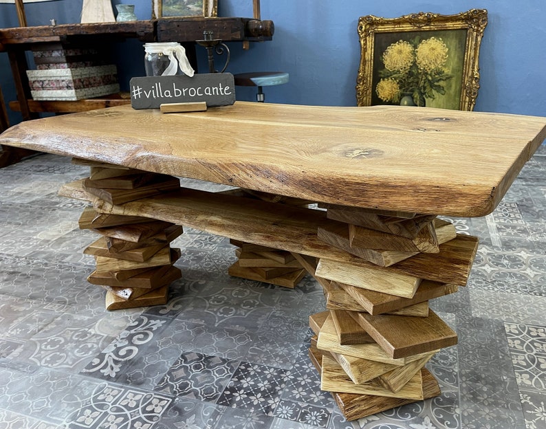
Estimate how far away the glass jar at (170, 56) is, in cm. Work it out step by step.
Edge pixels: (145, 70), (194, 70)
Actual size ≈ 17.8 cm
Size in pixels = 194 - 145 = 49 px
Focal length ≈ 460 px
Depth = focal length · actual size / size in pixels = 460 · 17.8 / 49 = 167.1 cm
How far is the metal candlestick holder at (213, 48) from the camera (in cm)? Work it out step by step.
Edge pixels: (205, 30), (223, 72)
Actual size ≈ 18.2 cm
Size in pixels = √((223 - 205)² + (72 - 30)²) = 46 px
Depth = focal length · actual size / size in pixels = 460 · 18.2 / 46 = 182.0 cm
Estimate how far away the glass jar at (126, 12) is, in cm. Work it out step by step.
Edge pixels: (116, 18), (137, 18)
Actual size ≈ 16.4 cm
Size in pixels = 137 - 116 = 21 px
Depth = focal length · actual size / size in pixels = 460 · 16.4 / 21 = 359.2 cm
